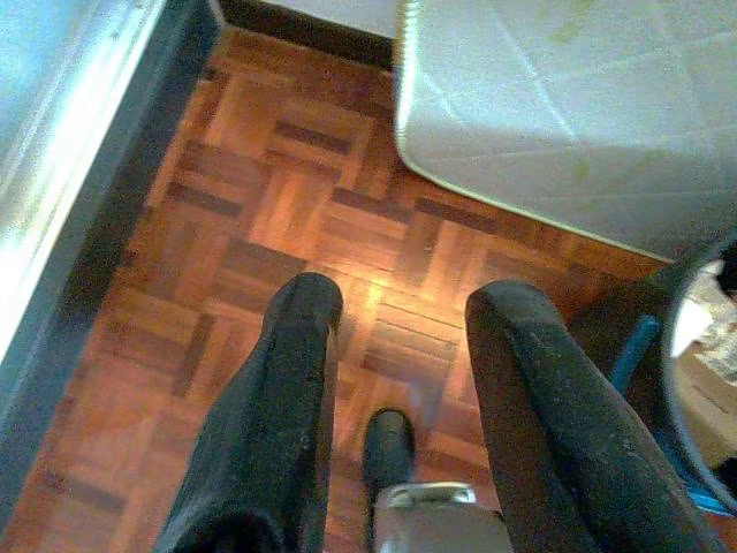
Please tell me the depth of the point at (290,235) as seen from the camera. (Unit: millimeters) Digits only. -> 690
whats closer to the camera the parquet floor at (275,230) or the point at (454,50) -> point at (454,50)
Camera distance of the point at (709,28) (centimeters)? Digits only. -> 29.4
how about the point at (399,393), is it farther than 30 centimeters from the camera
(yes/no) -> yes
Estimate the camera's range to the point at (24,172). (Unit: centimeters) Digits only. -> 57.0
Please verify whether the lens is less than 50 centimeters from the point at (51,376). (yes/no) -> no
